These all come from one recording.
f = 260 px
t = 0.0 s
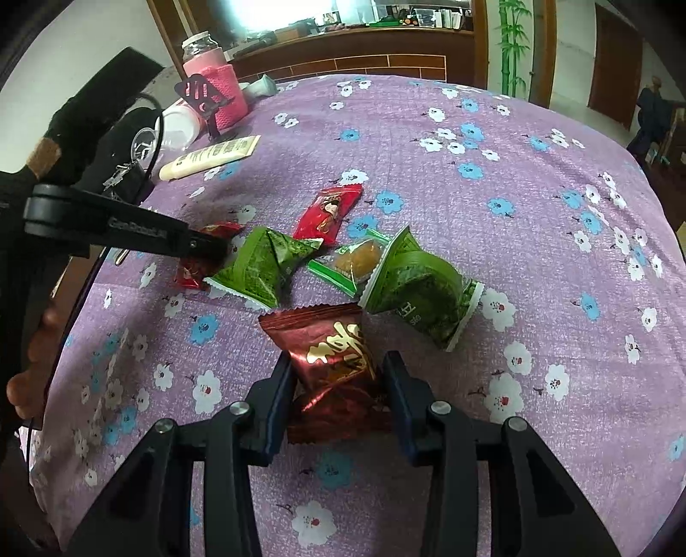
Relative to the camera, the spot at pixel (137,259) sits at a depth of 0.209 meters.
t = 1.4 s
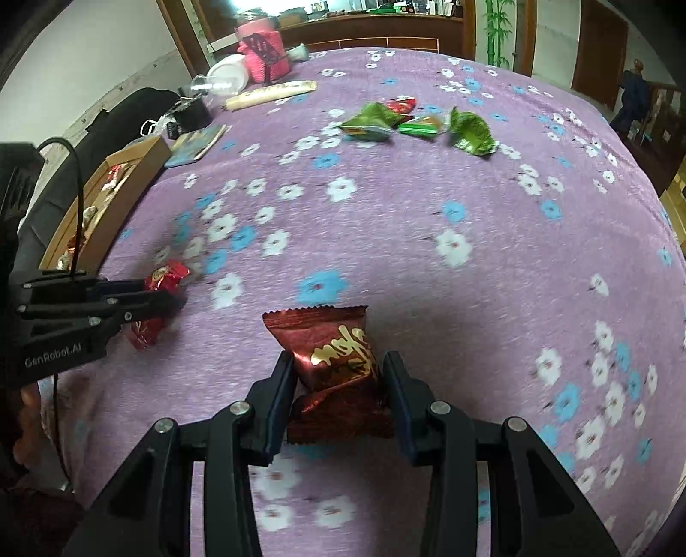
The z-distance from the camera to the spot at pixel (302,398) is 0.097 meters.
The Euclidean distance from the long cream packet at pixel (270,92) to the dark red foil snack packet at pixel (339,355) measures 0.389 meters.
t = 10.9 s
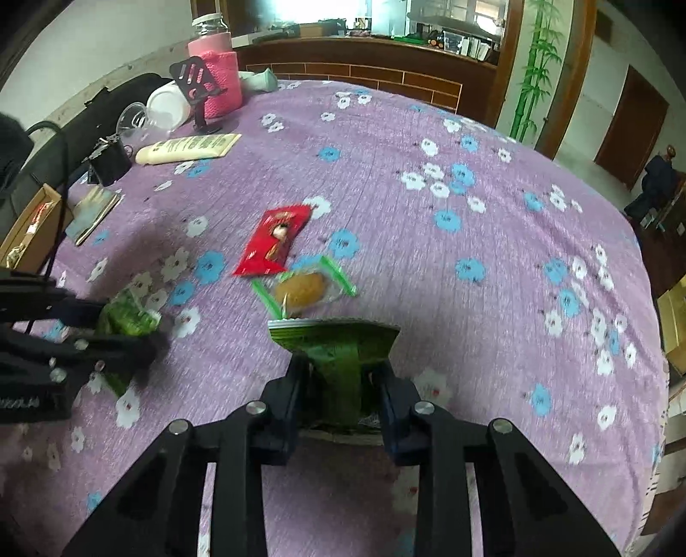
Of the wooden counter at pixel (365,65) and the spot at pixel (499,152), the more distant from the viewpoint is the wooden counter at pixel (365,65).
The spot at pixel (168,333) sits 0.132 meters from the camera.
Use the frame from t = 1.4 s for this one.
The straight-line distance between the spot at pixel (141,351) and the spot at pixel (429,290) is 0.201 meters.
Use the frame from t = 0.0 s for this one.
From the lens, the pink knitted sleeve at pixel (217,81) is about 0.267 meters away.
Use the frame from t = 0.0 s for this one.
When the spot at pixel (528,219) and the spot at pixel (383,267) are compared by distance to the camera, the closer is the spot at pixel (383,267).
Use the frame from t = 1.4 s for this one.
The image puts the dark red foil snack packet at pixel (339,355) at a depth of 0.099 meters.
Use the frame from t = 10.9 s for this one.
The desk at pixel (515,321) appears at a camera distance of 0.138 meters.
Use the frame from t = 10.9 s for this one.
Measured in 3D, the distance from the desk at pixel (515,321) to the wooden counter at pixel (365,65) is 0.951 meters.
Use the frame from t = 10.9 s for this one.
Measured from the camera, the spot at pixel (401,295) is 0.148 meters away.
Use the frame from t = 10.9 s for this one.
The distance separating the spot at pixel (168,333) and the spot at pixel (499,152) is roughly 0.353 meters.
